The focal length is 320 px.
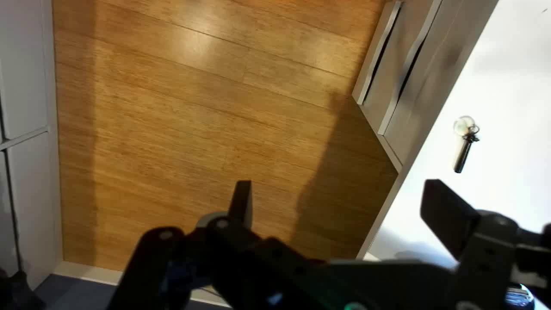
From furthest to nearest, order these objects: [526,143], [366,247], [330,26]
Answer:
[330,26]
[366,247]
[526,143]

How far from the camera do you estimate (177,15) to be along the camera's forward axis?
3.586 ft

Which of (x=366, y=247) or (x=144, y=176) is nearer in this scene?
(x=366, y=247)

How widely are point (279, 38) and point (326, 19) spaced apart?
0.17 meters

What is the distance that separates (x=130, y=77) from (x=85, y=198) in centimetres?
63.3

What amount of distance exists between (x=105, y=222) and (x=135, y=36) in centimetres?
87.3

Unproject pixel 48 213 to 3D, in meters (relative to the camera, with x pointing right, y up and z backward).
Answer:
(-0.997, -0.250, -1.380)

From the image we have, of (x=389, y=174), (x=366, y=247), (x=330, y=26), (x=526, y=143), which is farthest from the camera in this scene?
(x=389, y=174)

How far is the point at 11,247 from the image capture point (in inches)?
48.13

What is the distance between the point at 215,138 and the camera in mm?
1267

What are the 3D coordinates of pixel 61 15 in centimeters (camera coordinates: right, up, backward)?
(-76.7, 50.2, -112.3)

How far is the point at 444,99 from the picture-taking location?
0.49 meters

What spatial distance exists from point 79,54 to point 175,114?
402 millimetres

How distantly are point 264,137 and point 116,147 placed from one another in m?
0.62

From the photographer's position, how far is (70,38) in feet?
3.78

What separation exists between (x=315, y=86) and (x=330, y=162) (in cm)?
31.3

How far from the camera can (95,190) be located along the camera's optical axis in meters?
1.41

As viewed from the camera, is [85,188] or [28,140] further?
[85,188]

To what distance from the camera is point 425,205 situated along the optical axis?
15.7 centimetres

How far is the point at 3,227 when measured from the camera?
1.16m

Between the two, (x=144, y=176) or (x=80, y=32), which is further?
(x=144, y=176)

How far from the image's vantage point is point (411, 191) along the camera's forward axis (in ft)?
1.81

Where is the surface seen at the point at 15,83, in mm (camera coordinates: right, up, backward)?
(-862, 242, -1043)
